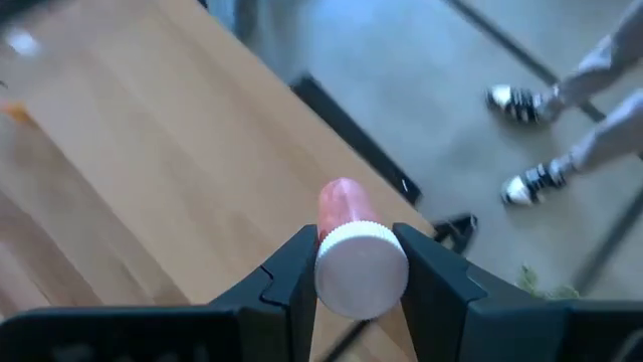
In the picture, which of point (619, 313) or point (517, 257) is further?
point (517, 257)

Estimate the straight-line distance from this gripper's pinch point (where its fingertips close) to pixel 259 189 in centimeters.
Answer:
20.2

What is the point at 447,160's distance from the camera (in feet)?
4.60

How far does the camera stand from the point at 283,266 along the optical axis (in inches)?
2.87

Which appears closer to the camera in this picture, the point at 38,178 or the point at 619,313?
the point at 619,313

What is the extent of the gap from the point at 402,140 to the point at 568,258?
0.85m

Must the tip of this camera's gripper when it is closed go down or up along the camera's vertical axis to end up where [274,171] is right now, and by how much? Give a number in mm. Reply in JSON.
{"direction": "up", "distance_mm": 27}

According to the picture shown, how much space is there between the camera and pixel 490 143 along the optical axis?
1.44 meters

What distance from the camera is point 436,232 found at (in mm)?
301

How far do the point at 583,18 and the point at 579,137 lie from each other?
679 mm

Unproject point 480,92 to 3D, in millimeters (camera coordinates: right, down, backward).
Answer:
(709, -414, -1504)

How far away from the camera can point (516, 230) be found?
1351 millimetres

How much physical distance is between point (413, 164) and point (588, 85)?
67.3cm

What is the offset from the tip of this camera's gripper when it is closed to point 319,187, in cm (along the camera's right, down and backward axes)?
(-1.8, -1.3, -19.3)

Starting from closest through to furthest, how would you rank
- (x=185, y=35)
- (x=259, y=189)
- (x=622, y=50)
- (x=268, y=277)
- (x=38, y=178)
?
(x=268, y=277)
(x=259, y=189)
(x=185, y=35)
(x=38, y=178)
(x=622, y=50)

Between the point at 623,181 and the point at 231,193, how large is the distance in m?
1.84

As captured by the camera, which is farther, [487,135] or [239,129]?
[487,135]

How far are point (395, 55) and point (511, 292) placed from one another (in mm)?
1598

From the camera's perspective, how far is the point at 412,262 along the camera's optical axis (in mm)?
85

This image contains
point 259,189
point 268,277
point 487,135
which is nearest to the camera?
point 268,277

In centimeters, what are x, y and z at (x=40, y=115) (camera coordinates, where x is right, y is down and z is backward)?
(-26.6, -6.1, -29.8)

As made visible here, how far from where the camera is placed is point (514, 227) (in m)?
1.35

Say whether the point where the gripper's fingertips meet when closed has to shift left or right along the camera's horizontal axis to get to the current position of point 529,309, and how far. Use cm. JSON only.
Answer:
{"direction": "right", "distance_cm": 1.7}

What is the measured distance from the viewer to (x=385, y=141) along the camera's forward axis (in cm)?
140.2

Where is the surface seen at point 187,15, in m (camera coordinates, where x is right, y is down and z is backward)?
(-0.146, -0.172, -0.335)

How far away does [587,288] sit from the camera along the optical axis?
131.9cm

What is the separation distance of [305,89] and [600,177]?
1.38 meters
